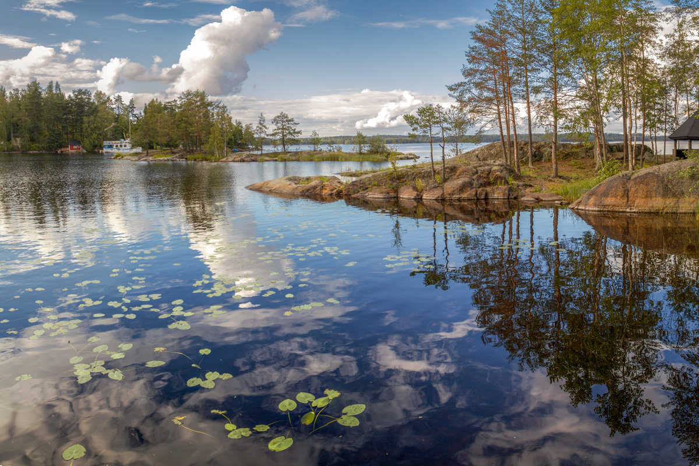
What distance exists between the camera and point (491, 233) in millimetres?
14609

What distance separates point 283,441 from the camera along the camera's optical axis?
13.8 ft

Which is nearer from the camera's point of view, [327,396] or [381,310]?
[327,396]

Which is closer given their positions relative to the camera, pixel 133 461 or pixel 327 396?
pixel 133 461

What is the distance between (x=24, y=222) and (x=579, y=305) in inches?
831

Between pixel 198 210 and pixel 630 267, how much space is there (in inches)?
755

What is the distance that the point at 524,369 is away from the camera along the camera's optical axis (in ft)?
17.9

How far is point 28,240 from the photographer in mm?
14242

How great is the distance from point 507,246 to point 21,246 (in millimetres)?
15566

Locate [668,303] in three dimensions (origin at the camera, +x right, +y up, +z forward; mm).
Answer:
(5832, -1284, 7465)

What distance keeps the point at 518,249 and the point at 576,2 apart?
1924cm

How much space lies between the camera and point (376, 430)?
4.40 metres

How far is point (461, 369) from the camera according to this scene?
18.2 ft

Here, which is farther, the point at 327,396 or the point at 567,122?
the point at 567,122

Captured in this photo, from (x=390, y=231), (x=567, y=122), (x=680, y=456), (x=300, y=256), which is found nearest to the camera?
(x=680, y=456)

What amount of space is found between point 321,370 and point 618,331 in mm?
4618

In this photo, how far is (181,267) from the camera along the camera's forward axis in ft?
35.5

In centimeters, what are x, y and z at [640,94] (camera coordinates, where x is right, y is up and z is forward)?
(1689, 807, 2370)

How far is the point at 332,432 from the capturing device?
4375 mm

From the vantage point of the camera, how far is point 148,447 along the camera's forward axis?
420 cm

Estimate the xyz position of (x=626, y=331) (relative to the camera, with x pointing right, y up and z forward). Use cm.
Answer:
(430, -152, 633)

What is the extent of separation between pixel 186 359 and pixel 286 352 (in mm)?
1453

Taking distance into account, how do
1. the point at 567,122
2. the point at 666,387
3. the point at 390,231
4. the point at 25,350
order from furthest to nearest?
the point at 567,122
the point at 390,231
the point at 25,350
the point at 666,387
